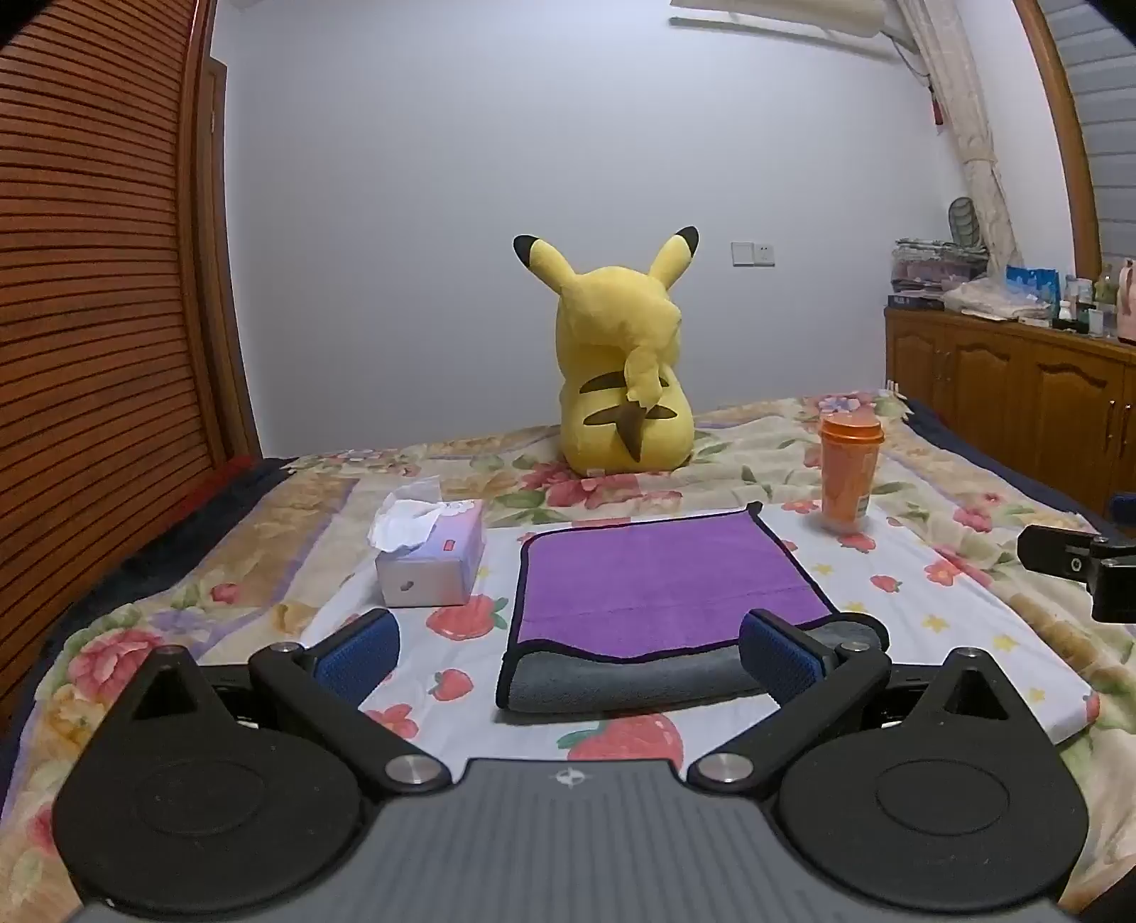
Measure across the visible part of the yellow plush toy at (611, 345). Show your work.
Physical span: about 34.9 cm
Edge pixels: (607, 267), (618, 472)
Span in the image = sqrt((618 - 607)^2 + (472 - 267)^2) = 205 px
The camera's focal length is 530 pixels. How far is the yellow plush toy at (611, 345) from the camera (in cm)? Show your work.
Depth = focal length * physical span / span in the image = 530 * 34.9 / 205 = 90.2 cm
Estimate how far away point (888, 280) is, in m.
1.753
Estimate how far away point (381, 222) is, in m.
1.619
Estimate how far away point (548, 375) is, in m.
1.853
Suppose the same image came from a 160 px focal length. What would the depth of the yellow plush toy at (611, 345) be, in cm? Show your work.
Depth = focal length * physical span / span in the image = 160 * 34.9 / 205 = 27.2 cm
